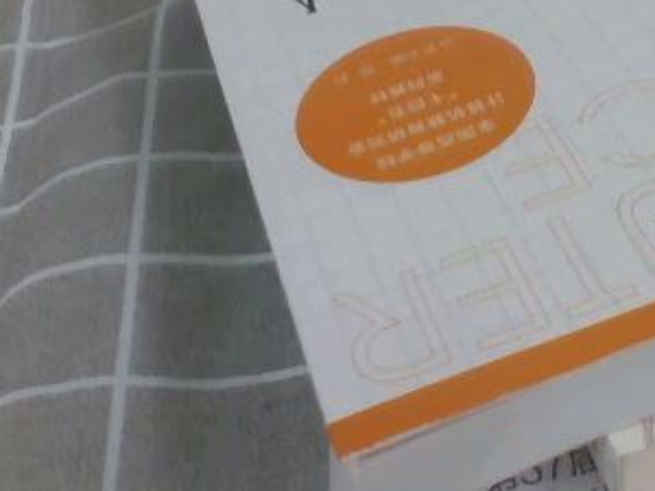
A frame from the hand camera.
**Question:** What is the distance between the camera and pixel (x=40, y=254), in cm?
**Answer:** The camera is 36.5 centimeters from pixel (x=40, y=254).

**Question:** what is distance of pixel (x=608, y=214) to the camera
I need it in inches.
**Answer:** It's 9.7 inches away.

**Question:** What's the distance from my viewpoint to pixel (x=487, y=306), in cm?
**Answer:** Approximately 23.7 centimeters.

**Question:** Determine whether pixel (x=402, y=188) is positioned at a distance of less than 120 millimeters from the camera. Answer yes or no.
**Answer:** no

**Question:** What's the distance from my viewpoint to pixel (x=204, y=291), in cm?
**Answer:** Depth: 33.7 centimeters.

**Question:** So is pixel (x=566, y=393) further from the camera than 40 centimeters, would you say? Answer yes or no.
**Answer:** no

